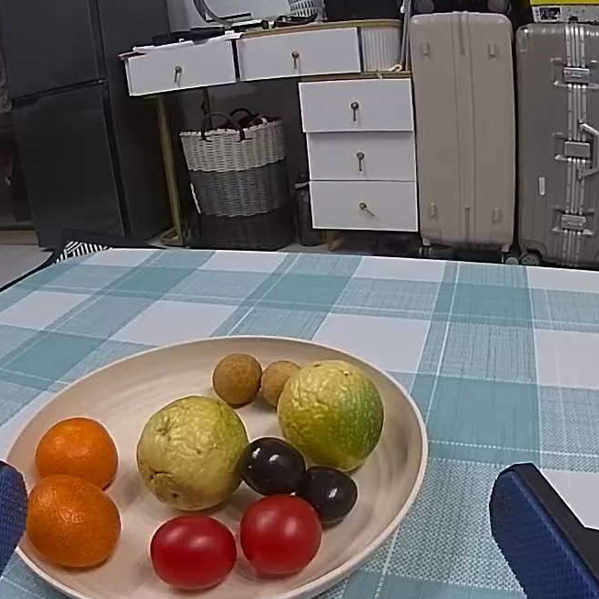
Choose down or up: on screen, which way is the plate at (122, 393) from the red tomato at (280, 530)?
A. up
B. down
A
Look at the small brown fruit at (234, 377): is the plate at (122, 393) to its left or its right in the photo?
A. right
B. left
B
Pick the plate at (122, 393) as your reference: is the red tomato at (280, 530) to the left or to the right in the frame?
A. left
B. right
B
Considering only width, is the red tomato at (280, 530) too wide to pass between fingers opened to 7.8 centimetres?
A. Yes
B. No
B
The red tomato at (280, 530) stays where it is. Does the small brown fruit at (234, 377) need to move up or down in the image to get there?
A. up
B. down
B
If the plate at (122, 393) were pushed to the red tomato at (280, 530), would it move closer to the viewer or farther from the viewer?
A. closer
B. farther
A
